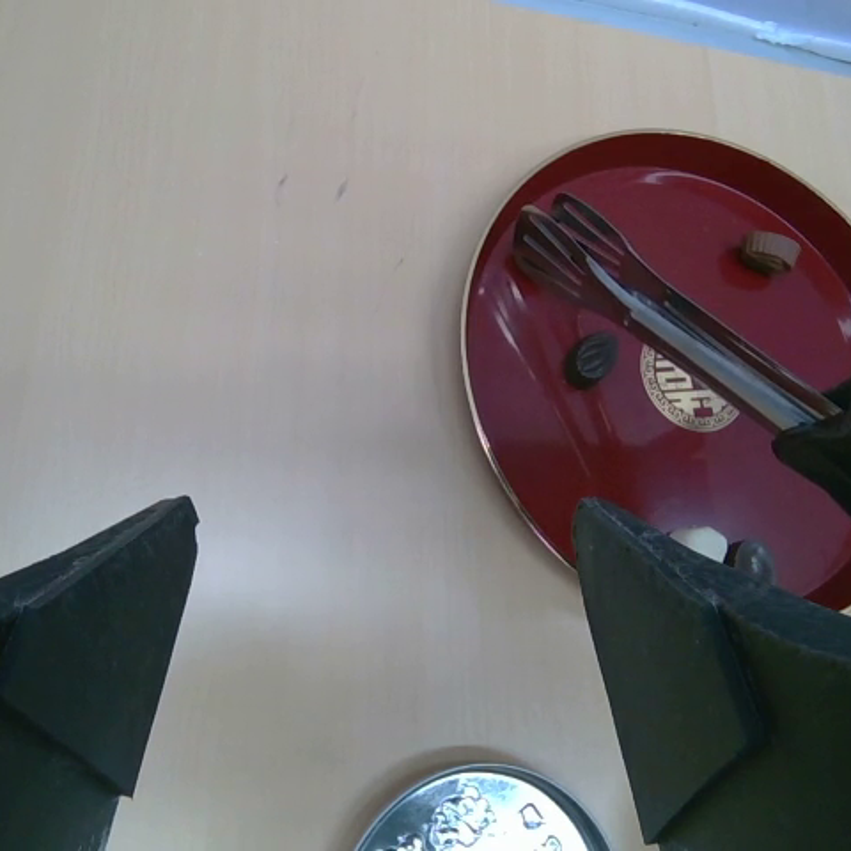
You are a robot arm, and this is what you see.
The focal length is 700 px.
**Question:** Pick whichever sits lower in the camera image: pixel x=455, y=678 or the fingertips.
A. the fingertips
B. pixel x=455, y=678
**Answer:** B

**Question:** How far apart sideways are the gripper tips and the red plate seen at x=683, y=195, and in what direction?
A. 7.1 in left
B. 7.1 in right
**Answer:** B

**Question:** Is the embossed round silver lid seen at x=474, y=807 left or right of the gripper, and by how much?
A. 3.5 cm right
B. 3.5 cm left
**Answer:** A

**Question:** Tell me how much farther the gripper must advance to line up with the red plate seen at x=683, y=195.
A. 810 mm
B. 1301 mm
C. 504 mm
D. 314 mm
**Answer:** D

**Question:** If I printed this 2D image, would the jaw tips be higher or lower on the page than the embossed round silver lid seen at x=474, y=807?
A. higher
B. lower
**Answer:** A

